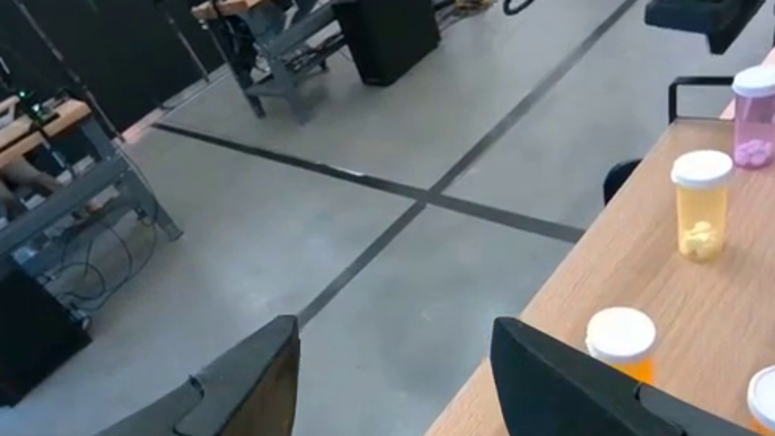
Next: overall length of the yellow medicine bottle near (703,169).
Answer: 6.4 cm.
I want to know how far the pink bottle near (761,81) is from the camera.
Answer: 29.8 cm.
What distance is there between the pink bottle near (761,81) and the yellow medicine bottle near (703,169)?
Answer: 8.8 cm.
